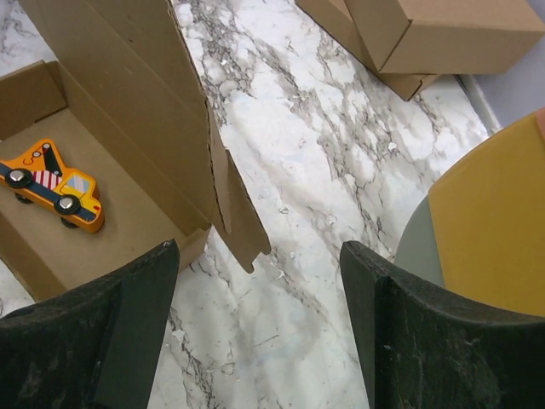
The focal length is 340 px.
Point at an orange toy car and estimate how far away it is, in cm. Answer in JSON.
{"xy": [38, 176], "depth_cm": 24.4}
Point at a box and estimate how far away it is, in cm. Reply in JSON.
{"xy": [122, 106], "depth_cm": 20.4}
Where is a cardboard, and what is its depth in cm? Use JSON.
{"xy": [329, 13], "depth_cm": 40.8}
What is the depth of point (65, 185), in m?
0.245
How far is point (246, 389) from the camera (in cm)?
23.7
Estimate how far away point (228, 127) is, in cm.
33.0
